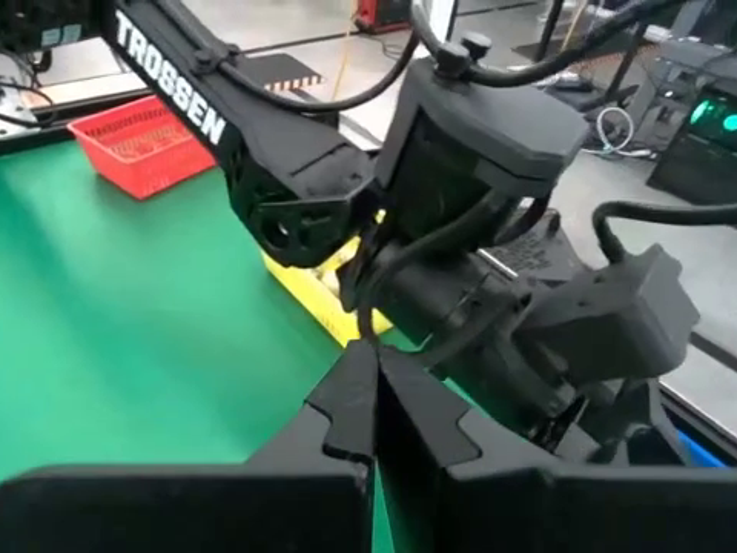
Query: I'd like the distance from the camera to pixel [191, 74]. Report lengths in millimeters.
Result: ~281 millimeters
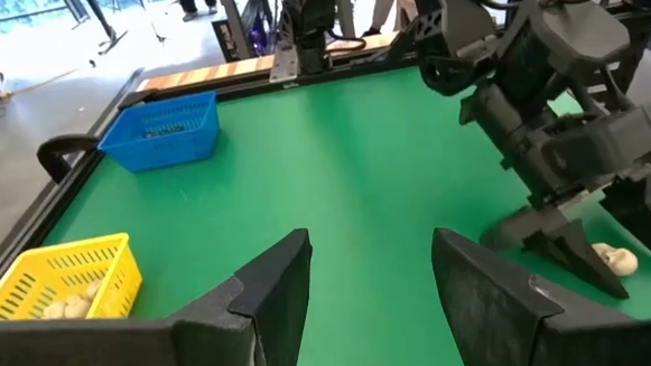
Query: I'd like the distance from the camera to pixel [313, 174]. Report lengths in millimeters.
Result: ~470 millimeters
